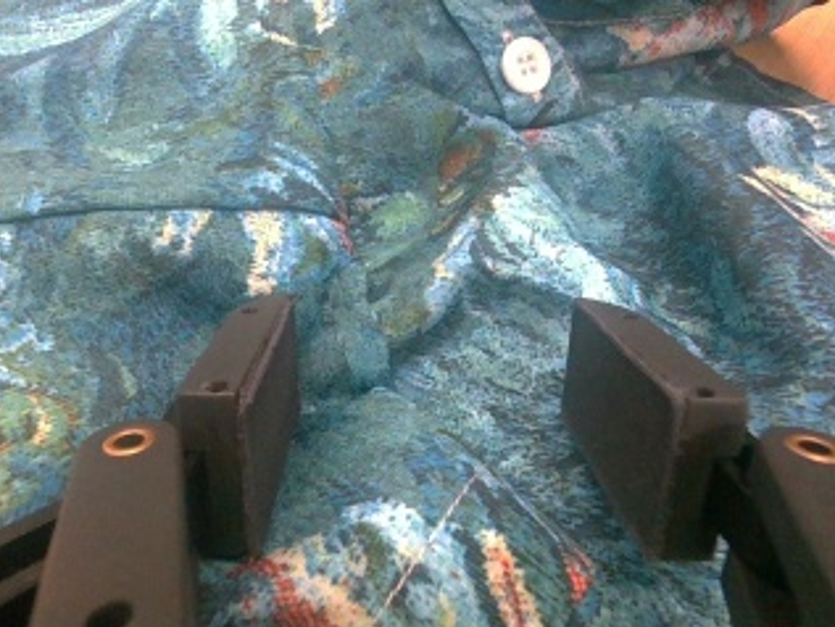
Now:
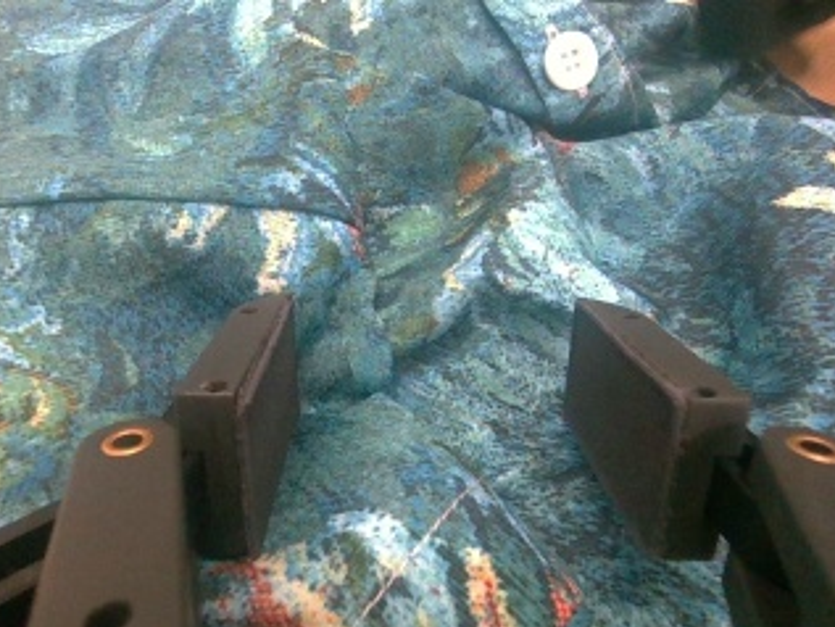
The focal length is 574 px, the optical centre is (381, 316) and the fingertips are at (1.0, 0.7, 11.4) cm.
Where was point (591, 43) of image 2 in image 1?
[544, 50]
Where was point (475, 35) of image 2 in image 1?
[436, 32]
